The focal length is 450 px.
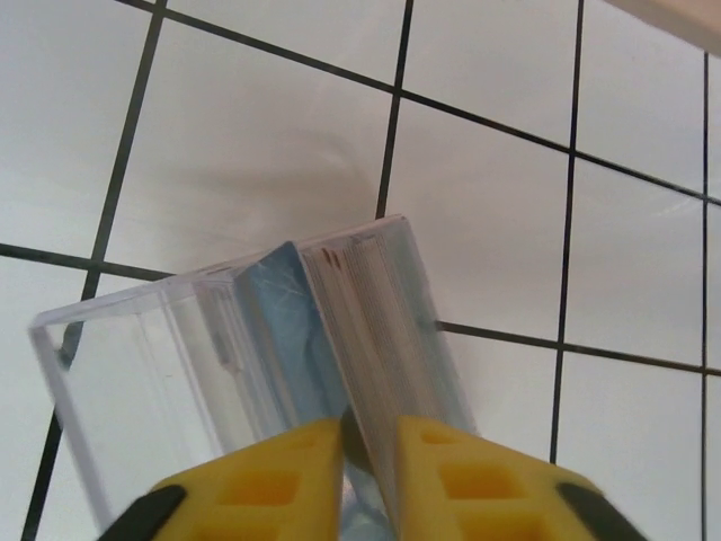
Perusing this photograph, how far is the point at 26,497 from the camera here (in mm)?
137

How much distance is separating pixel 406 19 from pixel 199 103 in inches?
4.08

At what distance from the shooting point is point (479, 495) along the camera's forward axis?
2.83 inches

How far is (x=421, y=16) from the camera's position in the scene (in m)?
0.21

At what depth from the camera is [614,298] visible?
228 mm

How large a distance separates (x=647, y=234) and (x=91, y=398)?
271mm

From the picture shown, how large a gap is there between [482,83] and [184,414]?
195 mm

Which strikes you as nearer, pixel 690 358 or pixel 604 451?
pixel 604 451

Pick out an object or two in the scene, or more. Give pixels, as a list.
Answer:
- teal-blue credit card [287,321]
- clear case [170,361]

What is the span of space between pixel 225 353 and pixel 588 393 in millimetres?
171

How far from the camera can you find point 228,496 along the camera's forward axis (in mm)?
64

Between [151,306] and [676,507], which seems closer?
[151,306]

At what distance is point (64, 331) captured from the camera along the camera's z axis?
0.15m

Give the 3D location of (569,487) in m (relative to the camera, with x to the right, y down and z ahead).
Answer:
(0.029, 0.030, 0.062)

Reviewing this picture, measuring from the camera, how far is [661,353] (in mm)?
235

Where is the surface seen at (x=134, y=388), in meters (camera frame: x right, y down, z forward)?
(-0.077, 0.038, 0.151)

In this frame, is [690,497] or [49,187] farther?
[690,497]

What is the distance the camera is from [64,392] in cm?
14.4
